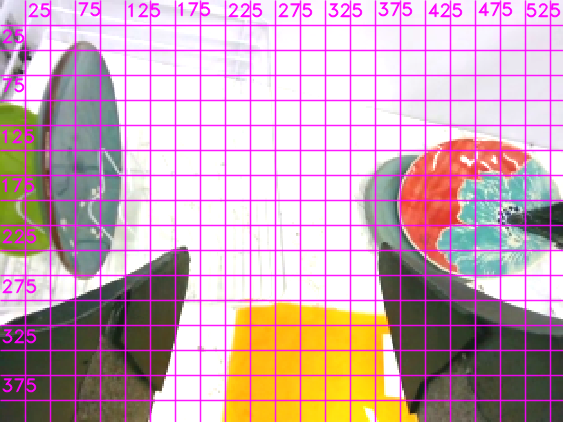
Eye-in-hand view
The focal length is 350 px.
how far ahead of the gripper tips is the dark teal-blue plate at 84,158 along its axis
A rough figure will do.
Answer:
16 centimeters
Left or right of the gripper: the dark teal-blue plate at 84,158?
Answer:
Left
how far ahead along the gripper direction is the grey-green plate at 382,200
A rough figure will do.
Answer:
27 centimeters
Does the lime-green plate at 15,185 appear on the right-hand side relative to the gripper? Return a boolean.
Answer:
False
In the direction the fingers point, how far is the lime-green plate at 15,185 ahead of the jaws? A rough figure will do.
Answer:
15 centimeters
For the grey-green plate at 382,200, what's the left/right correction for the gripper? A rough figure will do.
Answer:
Right by 15 centimeters
